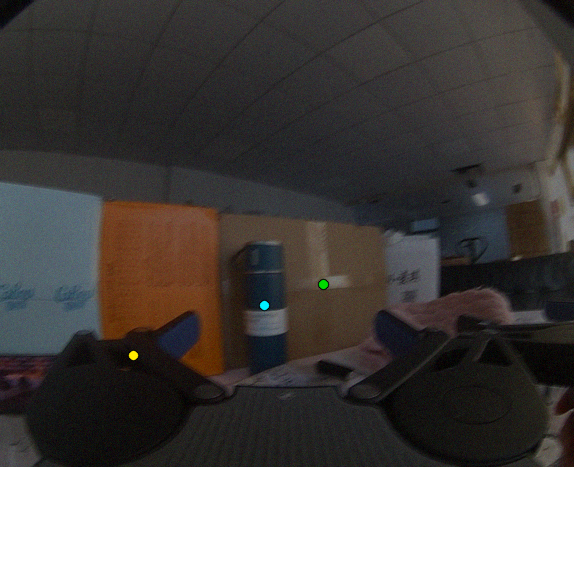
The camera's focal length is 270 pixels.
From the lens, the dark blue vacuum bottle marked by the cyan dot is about 15.1 in away.
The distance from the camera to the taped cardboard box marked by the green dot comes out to 20.8 in.
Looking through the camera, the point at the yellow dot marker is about 3.0 in away.
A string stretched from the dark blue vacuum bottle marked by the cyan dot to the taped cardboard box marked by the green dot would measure 7.0 in.
